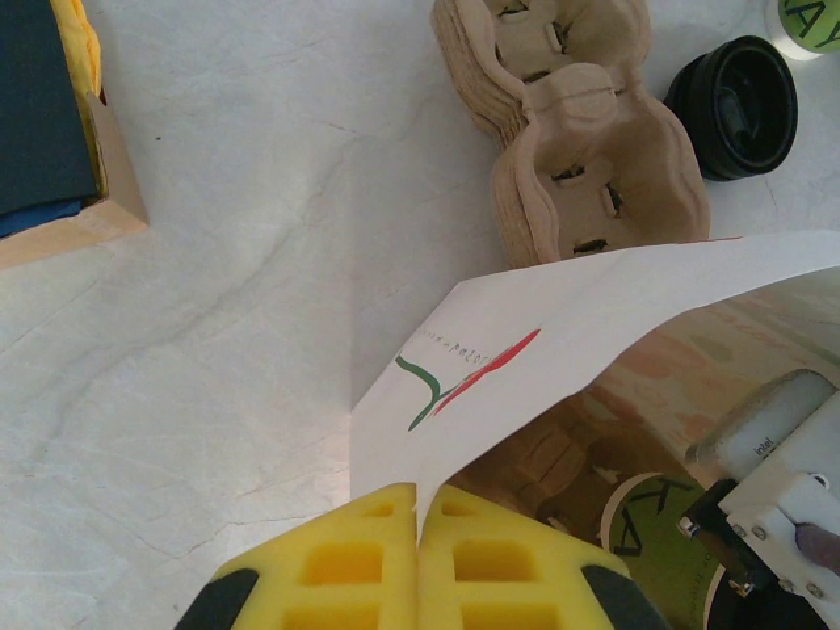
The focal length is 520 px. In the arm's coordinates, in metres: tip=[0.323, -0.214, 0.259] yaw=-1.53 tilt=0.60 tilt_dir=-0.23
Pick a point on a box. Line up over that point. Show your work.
Box: at (118, 215)
Spot straight below the gripper: (345, 417)
Error right in the image ≈ -0.127 m
Error up in the image ≈ 0.114 m
Image right, in the arm's axes = (cos(yaw), sin(yaw)) = (cos(-1.53), sin(-1.53)) = (0.041, -0.999)
Image up, in the arm's axes = (-sin(yaw), cos(yaw)) = (0.999, 0.041)
Move = error right × image right + error up × image up = -0.127 × (0.041, -0.999) + 0.114 × (0.999, 0.041) = (0.109, 0.132) m
Target = tip + move = (0.323, -0.214) + (0.109, 0.132) = (0.432, -0.082) m
Length of the move = √(0.109² + 0.132²) = 0.171 m
Already lined up (within 0.02 m)? 0.171 ≥ 0.02, so no
